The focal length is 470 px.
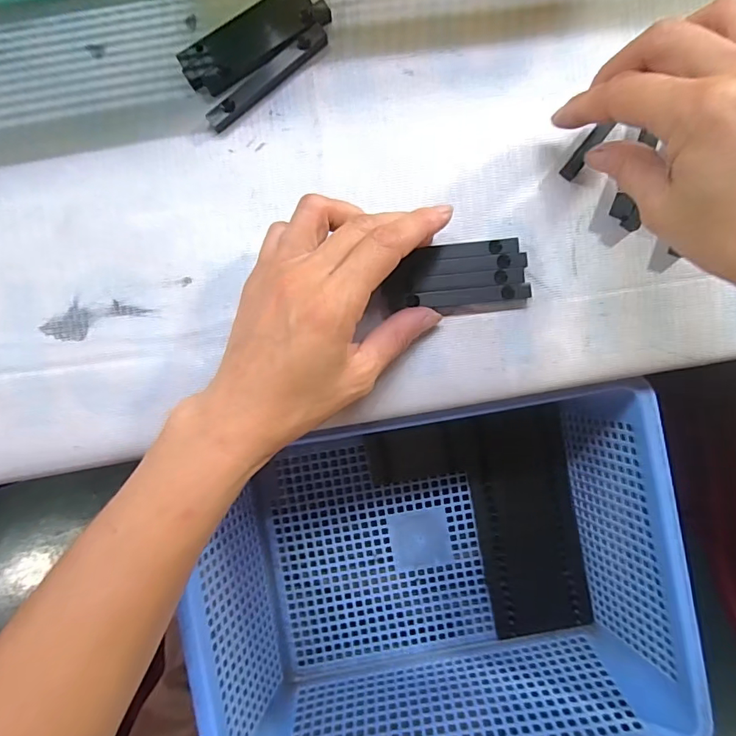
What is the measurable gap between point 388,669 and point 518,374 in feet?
0.895

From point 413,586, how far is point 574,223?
0.985 feet

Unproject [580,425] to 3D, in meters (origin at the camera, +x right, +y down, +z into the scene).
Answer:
(0.159, 0.043, 0.349)

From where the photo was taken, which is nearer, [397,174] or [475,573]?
[397,174]

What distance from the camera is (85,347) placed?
261 mm

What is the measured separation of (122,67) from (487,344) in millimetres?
245

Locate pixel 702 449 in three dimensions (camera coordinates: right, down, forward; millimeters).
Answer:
(356, 86, 494)

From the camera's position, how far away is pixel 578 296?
25.4cm

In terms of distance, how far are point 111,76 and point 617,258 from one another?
0.288m

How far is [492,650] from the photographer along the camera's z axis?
14.89 inches

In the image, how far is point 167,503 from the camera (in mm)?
213

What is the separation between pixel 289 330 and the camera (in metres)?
0.202

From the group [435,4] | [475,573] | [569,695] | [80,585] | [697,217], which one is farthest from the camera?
[475,573]

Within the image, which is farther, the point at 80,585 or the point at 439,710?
the point at 439,710

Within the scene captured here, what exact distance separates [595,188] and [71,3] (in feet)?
0.967

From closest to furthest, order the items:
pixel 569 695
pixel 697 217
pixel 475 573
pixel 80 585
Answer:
pixel 697 217, pixel 80 585, pixel 569 695, pixel 475 573

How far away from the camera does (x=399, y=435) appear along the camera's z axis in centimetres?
37.3

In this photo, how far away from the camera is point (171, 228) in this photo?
0.255 m

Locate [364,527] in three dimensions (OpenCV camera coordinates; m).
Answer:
(-0.002, 0.129, 0.386)

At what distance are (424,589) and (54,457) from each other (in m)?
0.284

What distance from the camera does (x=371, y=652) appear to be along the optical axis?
38.5cm

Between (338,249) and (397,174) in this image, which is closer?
(338,249)

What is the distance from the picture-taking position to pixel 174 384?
0.259 metres
